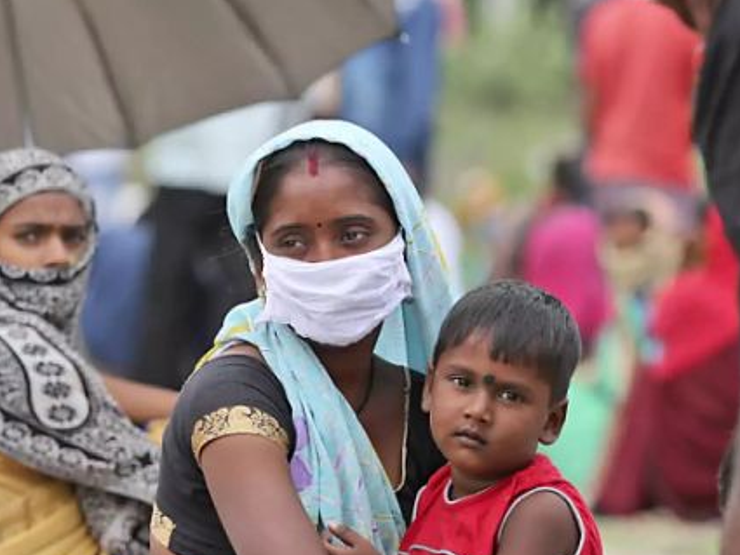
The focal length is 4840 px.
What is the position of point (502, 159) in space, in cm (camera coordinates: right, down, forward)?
(121, -108, 4432)

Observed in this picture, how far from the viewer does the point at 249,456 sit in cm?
715

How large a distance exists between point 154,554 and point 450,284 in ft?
2.19

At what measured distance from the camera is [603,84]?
2481 cm

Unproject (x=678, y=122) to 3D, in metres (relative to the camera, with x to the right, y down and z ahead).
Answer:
(1.53, -0.77, 24.08)

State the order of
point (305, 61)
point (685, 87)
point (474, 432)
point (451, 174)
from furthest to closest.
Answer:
point (451, 174), point (685, 87), point (305, 61), point (474, 432)

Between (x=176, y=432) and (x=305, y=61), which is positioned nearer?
(x=176, y=432)

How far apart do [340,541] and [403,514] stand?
0.54 meters

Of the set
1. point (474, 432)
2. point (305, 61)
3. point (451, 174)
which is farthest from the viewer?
point (451, 174)

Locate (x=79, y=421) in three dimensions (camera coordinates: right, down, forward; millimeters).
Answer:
(-590, 293, 9817)

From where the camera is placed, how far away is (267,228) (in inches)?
300

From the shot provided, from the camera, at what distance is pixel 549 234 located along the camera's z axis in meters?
23.5

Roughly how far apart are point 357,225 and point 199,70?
4.45 m

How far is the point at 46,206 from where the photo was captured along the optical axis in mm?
10115

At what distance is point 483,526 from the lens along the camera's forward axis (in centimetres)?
721

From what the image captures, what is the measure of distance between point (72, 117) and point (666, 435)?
875cm

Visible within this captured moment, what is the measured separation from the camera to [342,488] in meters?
7.39

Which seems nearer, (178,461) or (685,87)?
(178,461)

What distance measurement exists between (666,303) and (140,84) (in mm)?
8841

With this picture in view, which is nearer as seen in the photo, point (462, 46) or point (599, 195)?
point (599, 195)

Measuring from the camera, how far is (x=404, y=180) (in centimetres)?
770

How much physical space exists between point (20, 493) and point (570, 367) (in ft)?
9.02

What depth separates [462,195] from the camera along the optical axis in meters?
35.0
